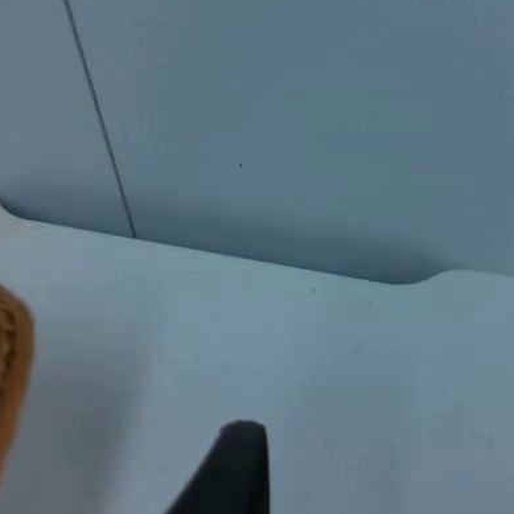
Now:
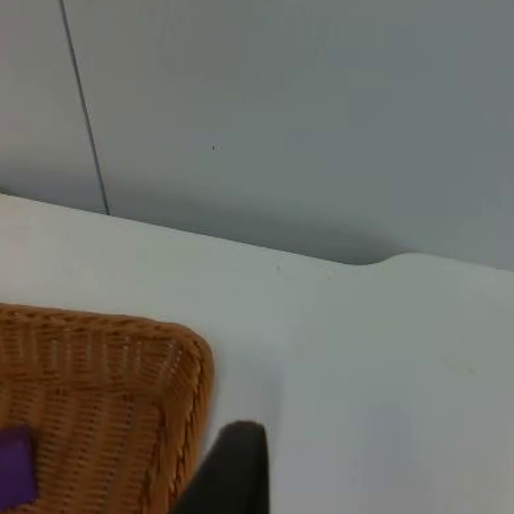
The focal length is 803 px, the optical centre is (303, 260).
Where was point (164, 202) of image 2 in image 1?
[192, 223]
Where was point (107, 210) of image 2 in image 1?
[133, 233]
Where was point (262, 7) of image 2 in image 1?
[286, 16]
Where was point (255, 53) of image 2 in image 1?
[281, 65]
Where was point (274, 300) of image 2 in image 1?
[311, 327]
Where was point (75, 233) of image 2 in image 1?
[100, 259]
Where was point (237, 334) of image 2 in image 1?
[272, 366]
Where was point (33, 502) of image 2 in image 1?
out of view
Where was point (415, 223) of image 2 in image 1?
[462, 239]
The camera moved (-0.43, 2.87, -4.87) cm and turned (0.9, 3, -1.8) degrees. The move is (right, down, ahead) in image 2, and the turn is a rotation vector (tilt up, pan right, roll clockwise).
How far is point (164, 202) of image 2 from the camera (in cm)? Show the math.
Match in image 1: (192, 223)
Lens distortion: small
With the camera's turn undone = (192, 223) rotated by (-0.9, -3, 1.8) degrees = (150, 231)
Shift in y = 231 - 202 = 29 px
Pixels from centre = 231 - 260 = -29 px
Depth = (focal length × move down - pixels from centre × move ahead) / shift = (803 × 2.87 - (-29) × (-4.87)) / 29 = (2304.61 - 141.23) / 29 = 2163.38 / 29 = 74.6 cm
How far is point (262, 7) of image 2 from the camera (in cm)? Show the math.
Match in image 1: (286, 16)
Lens distortion: small
With the camera's turn undone = (286, 16) rotated by (-0.9, -3, 1.8) degrees = (252, 28)
Shift in y = 28 - 7 = 21 px
Pixels from centre = 28 - 260 = -232 px
Depth = (focal length × move down - pixels from centre × move ahead) / shift = (803 × 2.87 - (-232) × (-4.87)) / 21 = (2304.61 - 1129.84) / 21 = 1174.77 / 21 = 55.9 cm
